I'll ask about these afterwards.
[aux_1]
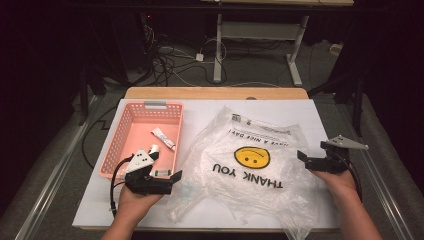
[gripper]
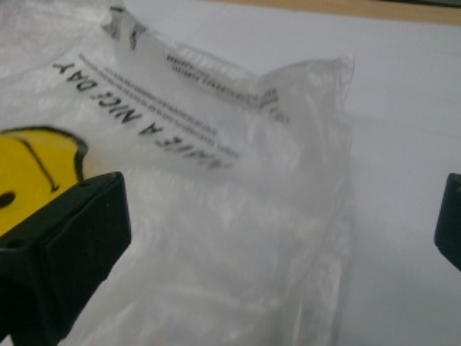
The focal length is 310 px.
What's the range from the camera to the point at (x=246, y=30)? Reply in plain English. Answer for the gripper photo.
Roughly 11.4 in.

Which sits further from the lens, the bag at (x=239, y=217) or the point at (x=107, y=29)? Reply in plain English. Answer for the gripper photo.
the point at (x=107, y=29)

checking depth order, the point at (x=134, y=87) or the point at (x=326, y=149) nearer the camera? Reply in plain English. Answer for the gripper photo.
The point at (x=326, y=149), it seems.

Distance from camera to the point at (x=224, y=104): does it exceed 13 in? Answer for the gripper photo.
No.

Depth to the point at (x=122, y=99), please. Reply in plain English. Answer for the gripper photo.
It's roughly 9.5 in from the lens.

